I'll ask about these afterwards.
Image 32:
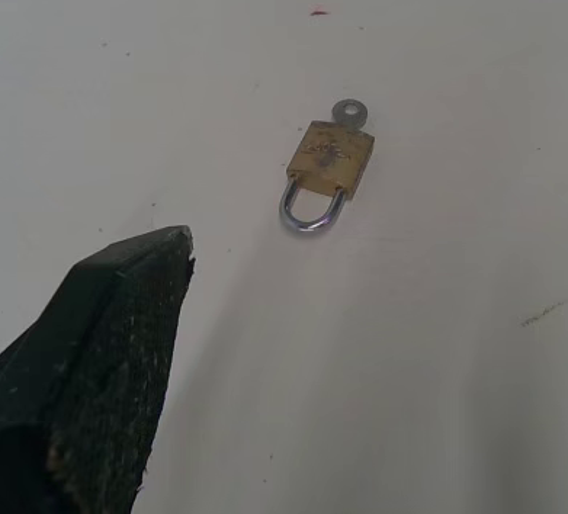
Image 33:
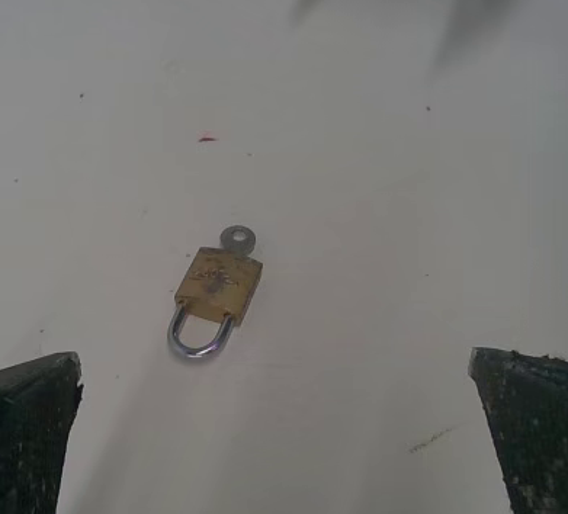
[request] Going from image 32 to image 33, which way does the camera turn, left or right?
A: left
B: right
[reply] B
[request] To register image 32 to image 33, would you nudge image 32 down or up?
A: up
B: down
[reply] B
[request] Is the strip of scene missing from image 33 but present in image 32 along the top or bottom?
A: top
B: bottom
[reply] B
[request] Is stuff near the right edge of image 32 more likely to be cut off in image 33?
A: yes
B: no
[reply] B
